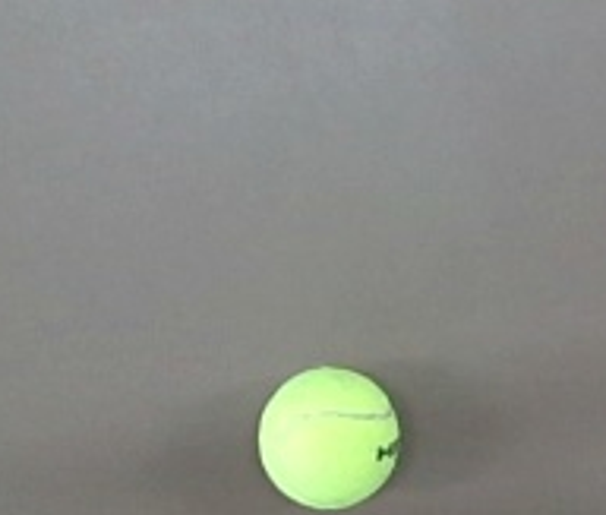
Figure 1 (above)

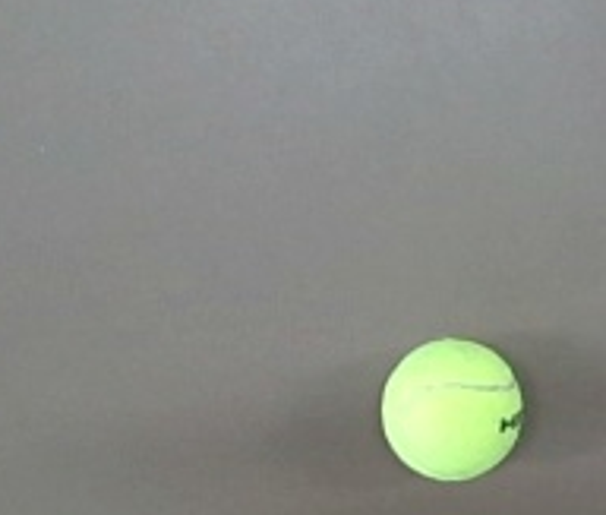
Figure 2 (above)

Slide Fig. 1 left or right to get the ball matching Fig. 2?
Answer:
Right.
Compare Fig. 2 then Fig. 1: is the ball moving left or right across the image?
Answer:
Left.
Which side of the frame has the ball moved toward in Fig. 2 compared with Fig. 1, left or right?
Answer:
Right.
